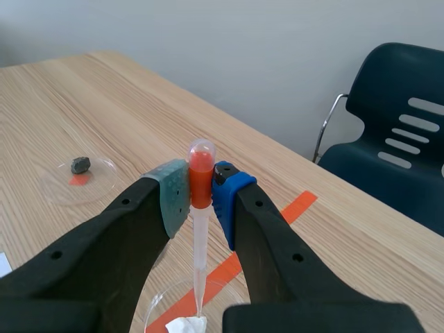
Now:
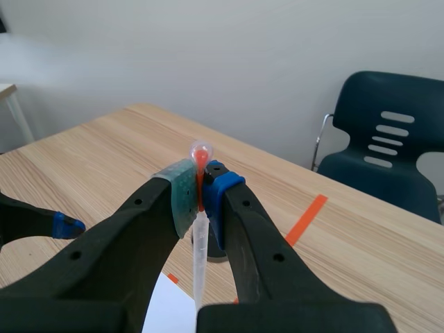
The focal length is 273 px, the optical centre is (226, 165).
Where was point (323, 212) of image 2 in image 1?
[306, 218]
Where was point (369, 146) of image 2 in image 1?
[386, 140]
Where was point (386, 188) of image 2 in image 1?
[400, 193]
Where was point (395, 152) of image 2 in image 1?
[418, 151]
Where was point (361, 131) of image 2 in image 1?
[380, 120]
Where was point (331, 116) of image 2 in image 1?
[345, 97]
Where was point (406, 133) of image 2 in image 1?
[435, 128]
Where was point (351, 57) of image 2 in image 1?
[381, 24]
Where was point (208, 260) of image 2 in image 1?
hidden
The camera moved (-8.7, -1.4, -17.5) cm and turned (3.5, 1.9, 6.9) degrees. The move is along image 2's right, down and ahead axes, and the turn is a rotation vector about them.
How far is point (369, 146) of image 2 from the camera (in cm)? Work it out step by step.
Match in image 1: (386, 140)
Lens distortion: small
Without the rotation = (386, 140) rotated by (-3.5, -1.9, -6.9) degrees = (370, 139)
Disparity in y = 139 − 146 = -7 px, too small to triangulate
Depth ≈ 112.2 cm
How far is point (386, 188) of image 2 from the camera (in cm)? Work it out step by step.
Match in image 1: (400, 193)
Lens distortion: small
Without the rotation = (400, 193) rotated by (-3.5, -1.9, -6.9) degrees = (392, 189)
Disparity in x = 392 − 386 = 6 px, too small to triangulate
Depth ≈ 102.8 cm
